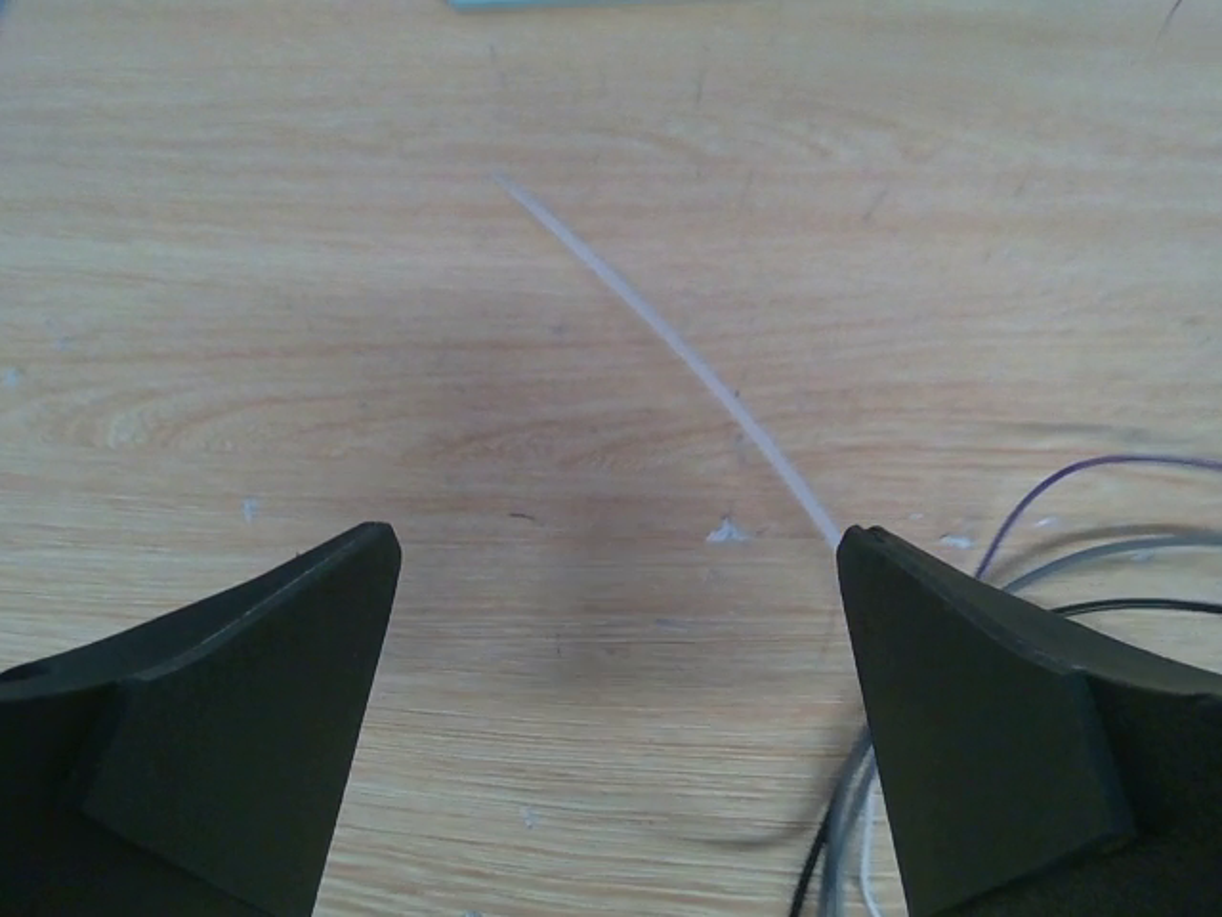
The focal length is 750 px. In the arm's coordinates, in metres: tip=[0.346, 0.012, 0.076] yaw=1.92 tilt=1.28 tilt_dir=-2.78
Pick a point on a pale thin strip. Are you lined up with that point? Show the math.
Pale thin strip: pixel (669, 333)
Where the gripper would land if lowered straight down: (596, 616)
Error right in the picture ~ 0.023 m
Error up in the picture ~ 0.090 m
Picture right, in the arm's axes = (cos(yaw), sin(yaw)) = (cos(1.92), sin(1.92)) = (-0.342, 0.940)
Picture up, in the arm's axes = (-sin(yaw), cos(yaw)) = (-0.940, -0.342)
Move = error right * picture right + error up * picture up = 0.023 * (-0.342, 0.940) + 0.090 * (-0.940, -0.342) = (-0.092, -0.009) m
Target = tip + move = (0.346, 0.012) + (-0.092, -0.009) = (0.254, 0.003) m
Length of the move = sqrt((-0.092)**2 + (-0.009)**2) = 0.092 m
Lined up (within 0.02 m)? 0.092 >= 0.02, so no
